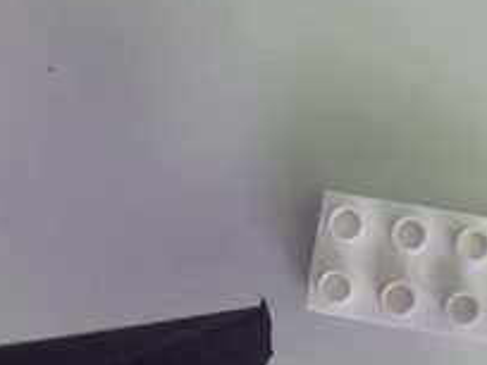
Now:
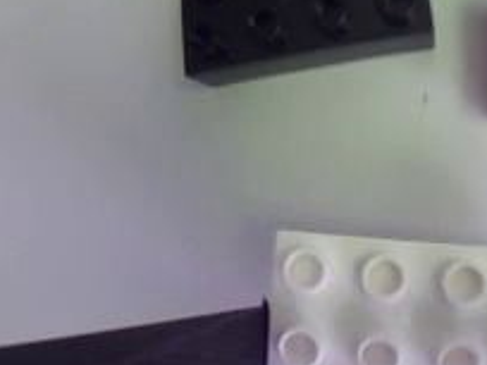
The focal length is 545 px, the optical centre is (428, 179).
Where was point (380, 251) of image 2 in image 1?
moved
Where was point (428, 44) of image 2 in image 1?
out of view
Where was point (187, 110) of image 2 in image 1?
out of view
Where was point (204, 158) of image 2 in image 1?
out of view
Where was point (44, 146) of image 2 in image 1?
out of view
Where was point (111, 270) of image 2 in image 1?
out of view
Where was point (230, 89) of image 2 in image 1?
out of view
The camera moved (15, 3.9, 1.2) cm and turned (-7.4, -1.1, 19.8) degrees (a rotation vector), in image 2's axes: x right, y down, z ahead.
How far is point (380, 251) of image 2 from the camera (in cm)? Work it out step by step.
Same point in image 1: it moved, so can't triangulate
Estimated depth ≈ 11.1 cm
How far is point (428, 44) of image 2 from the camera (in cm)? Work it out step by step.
Same point in image 1: out of view, so can't triangulate
Estimated depth ≈ 13.4 cm
